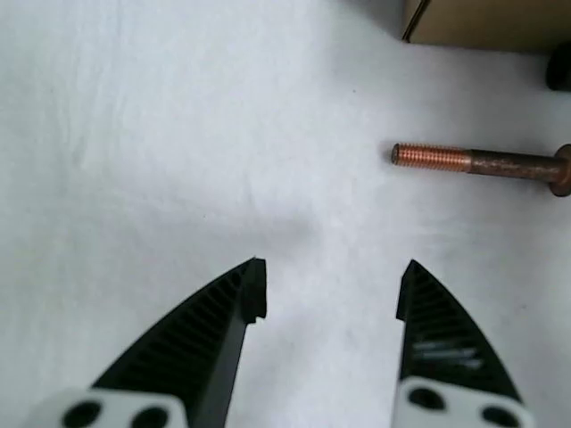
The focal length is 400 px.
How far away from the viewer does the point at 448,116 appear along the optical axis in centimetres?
17.3

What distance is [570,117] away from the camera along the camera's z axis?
172 millimetres

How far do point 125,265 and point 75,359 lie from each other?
0.135 feet

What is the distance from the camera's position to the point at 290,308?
162 millimetres

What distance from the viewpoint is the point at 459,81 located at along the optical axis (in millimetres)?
175

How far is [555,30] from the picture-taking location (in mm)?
156

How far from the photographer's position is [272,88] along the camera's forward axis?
175 mm

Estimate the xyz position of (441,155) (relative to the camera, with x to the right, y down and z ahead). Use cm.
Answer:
(6.1, -2.3, 15.9)

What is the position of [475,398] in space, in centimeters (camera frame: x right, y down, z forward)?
(3.5, 3.4, 7.5)

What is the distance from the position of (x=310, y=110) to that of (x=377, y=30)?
0.047 m

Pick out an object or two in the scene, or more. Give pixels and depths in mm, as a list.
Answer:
- bolt (482, 164): 157 mm

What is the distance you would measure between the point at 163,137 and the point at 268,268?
0.234 feet

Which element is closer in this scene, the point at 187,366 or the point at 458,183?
the point at 187,366

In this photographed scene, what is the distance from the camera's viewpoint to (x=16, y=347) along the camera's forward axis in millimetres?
161

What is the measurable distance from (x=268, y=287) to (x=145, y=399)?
0.091m

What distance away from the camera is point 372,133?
0.172m

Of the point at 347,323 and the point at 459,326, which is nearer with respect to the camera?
the point at 459,326
